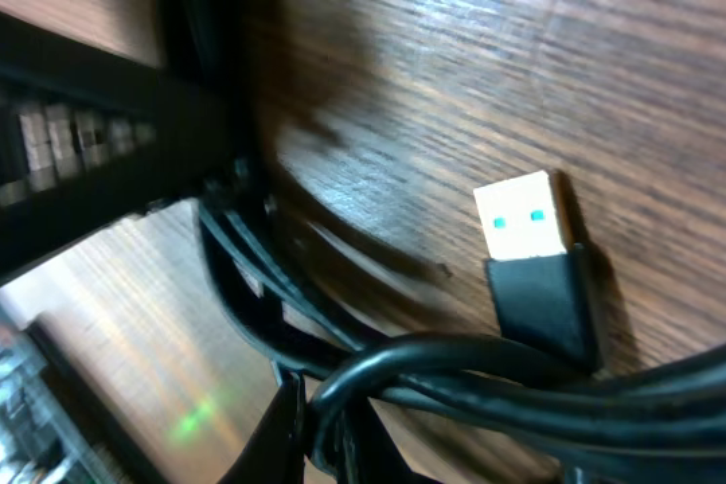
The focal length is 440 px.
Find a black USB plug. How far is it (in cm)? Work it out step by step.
Pixel: (538, 266)
Edges: (522, 176), (556, 357)
Apparent size = √((556 - 522)² + (357 - 176)²) = 184 px
Actual size ≈ 3.0 cm
Depth = focal length × actual size / apparent size = 440 × 3.0 / 184 = 7.2 cm
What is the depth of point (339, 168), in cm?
9.5
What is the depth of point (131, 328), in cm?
21.3
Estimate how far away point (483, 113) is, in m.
0.072
